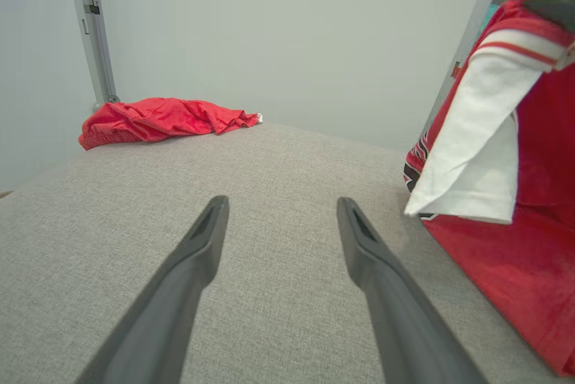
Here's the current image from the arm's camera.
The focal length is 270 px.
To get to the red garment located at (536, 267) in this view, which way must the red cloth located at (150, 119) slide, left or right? right
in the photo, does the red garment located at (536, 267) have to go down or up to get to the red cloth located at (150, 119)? up
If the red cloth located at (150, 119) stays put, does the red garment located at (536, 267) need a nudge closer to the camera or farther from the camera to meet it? farther
